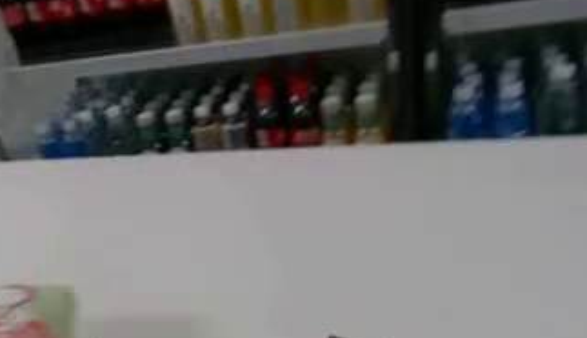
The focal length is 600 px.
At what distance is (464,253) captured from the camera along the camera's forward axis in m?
0.394

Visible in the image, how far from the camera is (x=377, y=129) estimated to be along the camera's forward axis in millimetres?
1302

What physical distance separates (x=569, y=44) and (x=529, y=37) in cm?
8.1

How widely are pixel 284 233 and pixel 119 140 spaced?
1098 millimetres

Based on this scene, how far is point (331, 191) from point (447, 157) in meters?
0.098

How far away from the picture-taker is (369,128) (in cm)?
130.6

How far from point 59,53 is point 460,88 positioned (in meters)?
0.891

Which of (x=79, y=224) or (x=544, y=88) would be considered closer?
(x=79, y=224)

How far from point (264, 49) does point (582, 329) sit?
1.007m

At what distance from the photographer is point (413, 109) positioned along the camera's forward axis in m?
1.162

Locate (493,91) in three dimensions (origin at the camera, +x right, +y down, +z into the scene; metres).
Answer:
(0.385, -0.147, 1.283)

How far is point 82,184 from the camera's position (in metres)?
0.560

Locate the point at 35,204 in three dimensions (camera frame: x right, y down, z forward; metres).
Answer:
(-0.242, 0.032, 0.535)

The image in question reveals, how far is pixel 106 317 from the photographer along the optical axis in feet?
1.239

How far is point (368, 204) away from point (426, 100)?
2.394 ft

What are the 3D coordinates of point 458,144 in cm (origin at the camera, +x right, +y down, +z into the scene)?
(13.2, -1.8, 52.3)

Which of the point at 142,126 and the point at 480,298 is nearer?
the point at 480,298

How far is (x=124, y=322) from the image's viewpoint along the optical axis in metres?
0.370

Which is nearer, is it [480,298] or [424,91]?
[480,298]

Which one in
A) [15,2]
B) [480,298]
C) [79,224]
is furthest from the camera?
[15,2]

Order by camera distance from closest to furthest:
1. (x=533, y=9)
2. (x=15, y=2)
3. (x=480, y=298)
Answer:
(x=480, y=298) → (x=533, y=9) → (x=15, y=2)

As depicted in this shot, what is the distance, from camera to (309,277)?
0.392m

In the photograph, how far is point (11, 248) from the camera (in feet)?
1.551
